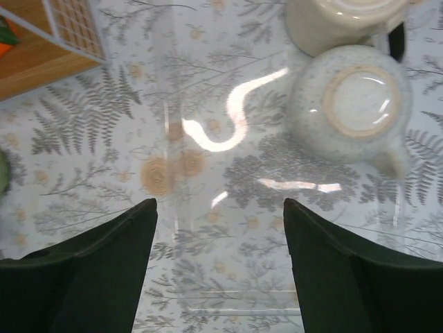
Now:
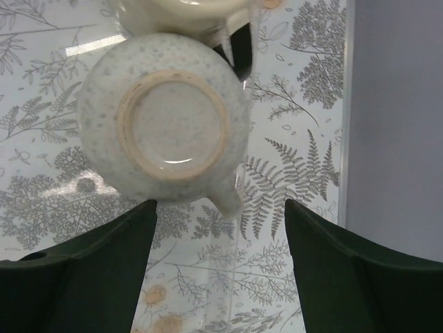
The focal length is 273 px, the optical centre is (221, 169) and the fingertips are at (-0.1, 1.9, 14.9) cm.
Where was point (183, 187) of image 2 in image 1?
[367, 142]
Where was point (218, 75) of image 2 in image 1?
[385, 62]
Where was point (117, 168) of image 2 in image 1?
[321, 134]
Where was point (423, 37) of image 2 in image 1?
out of view
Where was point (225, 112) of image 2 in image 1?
[394, 85]
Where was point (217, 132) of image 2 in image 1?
[389, 100]
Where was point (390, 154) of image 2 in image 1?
out of view
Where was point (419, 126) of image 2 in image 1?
out of view
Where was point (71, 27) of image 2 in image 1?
[267, 56]
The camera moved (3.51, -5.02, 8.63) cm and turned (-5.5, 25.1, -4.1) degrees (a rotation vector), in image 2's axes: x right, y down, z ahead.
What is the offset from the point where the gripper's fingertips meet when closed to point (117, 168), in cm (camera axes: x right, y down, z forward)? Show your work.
In image 1: (321, 134)
Lens distortion: small
Corrected for the turn = (321, 134) rotated by (5.5, -25.1, 4.1) degrees = (201, 112)
Parallax in x = 201 - 117 = 84 px
Pixels from centre = 201 - 221 = -20 px
Depth = (focal length * move right - pixels from centre * move ahead) / parallax = (273 * 3.51 - (-20) * 8.63) / 84 = (958.23 - (-172.6)) / 84 = 1130.83 / 84 = 13.5 cm
Right of the camera = (x - centre x) * depth / focal length = (117 - 221) * 13.5 / 273 = -5.1 cm
Down from the camera = (y - centre y) * depth / focal length = (168 - 169) * 13.5 / 273 = 0.0 cm
Offset = (right, down, depth) - fingertips = (-5.1, 0.0, 13.5) - (-0.1, 1.9, 14.9) = (-5.0, -1.9, -1.4) cm
Between the fingers? no
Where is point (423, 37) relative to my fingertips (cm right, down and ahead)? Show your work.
In image 1: out of view, so can't triangulate
Estimated depth ≈ 21.2 cm
Right of the camera ≈ 15.9 cm
Down from the camera ≈ -10.4 cm
Offset = (right, down, depth) - fingertips = (15.9, -10.4, 21.2) - (-0.1, 1.9, 14.9) = (16.0, -12.3, 6.3) cm
Between the fingers? no
